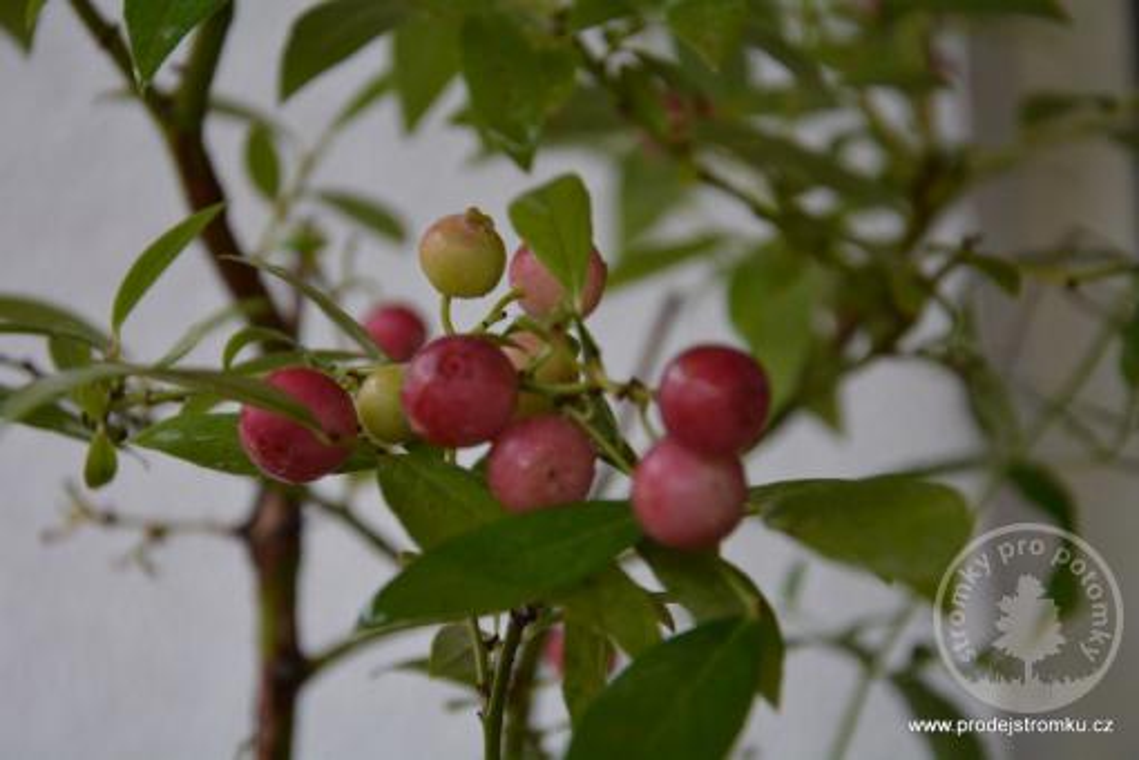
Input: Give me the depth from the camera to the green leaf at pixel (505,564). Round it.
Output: 18 centimeters
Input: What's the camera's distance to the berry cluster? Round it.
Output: 19 centimeters
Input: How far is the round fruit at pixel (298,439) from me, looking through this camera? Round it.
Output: 19 centimeters
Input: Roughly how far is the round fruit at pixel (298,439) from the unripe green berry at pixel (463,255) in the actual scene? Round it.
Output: 3 centimeters
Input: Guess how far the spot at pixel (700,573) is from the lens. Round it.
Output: 19 centimeters
